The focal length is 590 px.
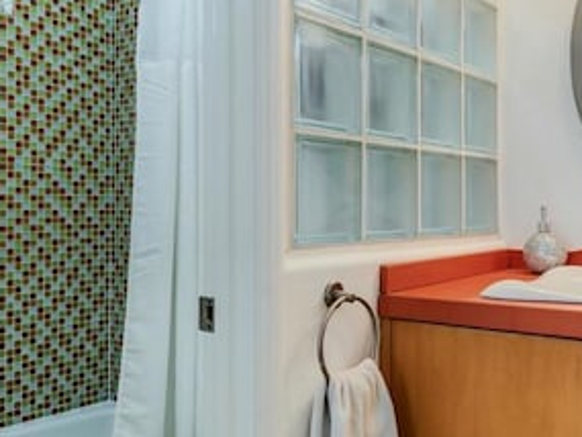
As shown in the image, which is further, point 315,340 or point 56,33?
point 56,33

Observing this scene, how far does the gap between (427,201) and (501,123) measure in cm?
48

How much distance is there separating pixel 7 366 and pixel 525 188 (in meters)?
2.01

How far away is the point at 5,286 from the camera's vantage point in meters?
2.48

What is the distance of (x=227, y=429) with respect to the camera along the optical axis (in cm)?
108

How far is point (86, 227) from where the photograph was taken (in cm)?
271

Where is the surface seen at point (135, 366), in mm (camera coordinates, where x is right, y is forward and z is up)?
(-454, 1978, -455)

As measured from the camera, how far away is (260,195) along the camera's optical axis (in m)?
1.04

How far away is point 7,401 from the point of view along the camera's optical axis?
2.48 meters

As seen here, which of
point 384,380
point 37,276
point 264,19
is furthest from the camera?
point 37,276

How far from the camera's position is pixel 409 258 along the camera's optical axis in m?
1.34

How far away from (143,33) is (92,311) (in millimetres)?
1257

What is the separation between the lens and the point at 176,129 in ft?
6.54

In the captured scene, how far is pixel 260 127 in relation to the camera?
41.0 inches

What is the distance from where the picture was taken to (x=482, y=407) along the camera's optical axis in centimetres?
113

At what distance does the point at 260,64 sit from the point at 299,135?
15cm

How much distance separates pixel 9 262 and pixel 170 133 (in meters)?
0.93

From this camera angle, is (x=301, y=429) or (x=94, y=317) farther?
(x=94, y=317)

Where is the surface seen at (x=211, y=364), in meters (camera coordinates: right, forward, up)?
(-0.13, 1.10, -0.26)

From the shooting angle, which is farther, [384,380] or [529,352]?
[384,380]

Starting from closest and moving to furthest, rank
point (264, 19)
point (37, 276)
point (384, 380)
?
point (264, 19) → point (384, 380) → point (37, 276)

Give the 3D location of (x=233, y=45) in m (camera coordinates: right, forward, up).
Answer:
(-0.09, 1.08, 0.30)

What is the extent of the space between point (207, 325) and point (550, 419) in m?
0.65
